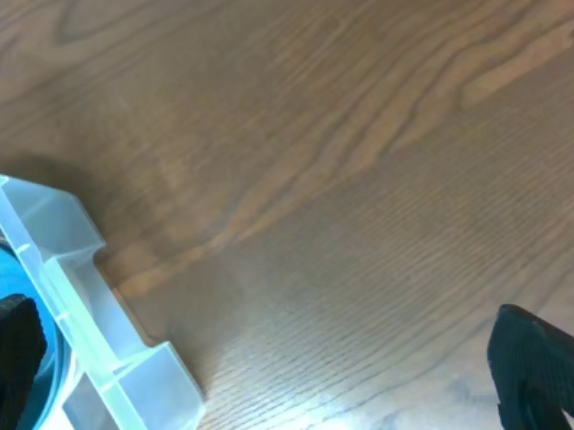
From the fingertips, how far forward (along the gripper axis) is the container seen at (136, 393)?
roughly 153 millimetres
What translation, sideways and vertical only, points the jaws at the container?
left: 84 millimetres; down: 201 millimetres
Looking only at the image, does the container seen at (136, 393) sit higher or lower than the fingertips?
lower
